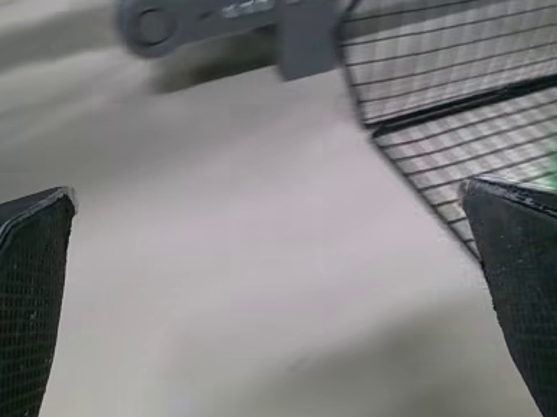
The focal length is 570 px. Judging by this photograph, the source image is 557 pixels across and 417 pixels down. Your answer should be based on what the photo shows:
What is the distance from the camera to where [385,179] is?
291 mm

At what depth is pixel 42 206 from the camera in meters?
0.083

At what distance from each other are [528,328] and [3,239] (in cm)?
7.4

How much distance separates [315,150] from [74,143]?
14.4 cm

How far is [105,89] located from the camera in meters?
0.372

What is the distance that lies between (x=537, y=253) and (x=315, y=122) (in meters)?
0.255

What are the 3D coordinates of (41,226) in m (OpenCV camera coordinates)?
(-0.035, 0.003, 0.081)

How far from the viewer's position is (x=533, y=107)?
32.8 cm

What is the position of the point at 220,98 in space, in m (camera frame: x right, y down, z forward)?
(-0.037, -0.070, 0.356)

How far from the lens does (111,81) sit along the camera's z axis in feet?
1.248

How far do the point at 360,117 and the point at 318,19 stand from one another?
7.4 cm

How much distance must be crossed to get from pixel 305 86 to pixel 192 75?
0.079 meters

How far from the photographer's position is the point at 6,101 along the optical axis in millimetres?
371

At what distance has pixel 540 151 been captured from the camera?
30.4 centimetres

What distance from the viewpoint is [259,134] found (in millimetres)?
325

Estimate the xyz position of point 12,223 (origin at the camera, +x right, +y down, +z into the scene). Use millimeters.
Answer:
(-36, 2, 73)

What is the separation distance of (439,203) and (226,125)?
0.129 metres

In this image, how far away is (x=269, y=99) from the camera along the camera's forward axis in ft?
1.153
